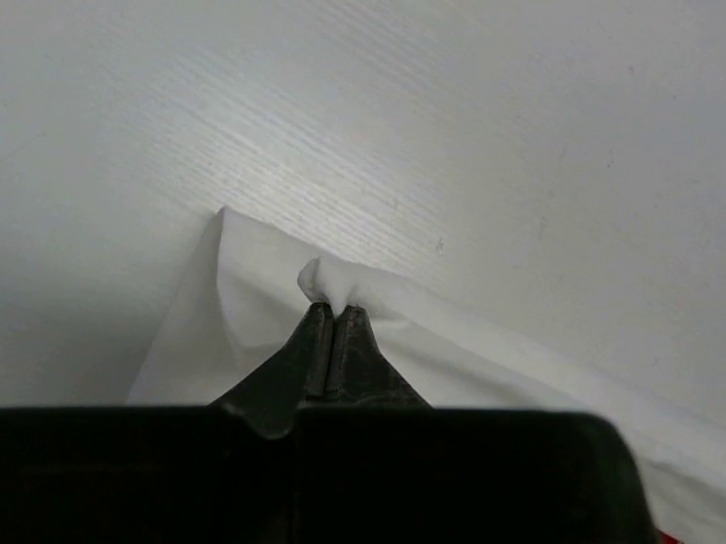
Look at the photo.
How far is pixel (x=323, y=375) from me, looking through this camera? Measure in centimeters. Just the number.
9.5

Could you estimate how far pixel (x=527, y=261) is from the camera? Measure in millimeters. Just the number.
296

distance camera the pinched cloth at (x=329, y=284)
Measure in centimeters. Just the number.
25.5

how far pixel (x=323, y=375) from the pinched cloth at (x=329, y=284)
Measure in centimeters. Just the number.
16.0

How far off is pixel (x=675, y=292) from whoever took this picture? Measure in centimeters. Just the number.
33.3

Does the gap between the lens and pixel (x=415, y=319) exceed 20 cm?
Yes

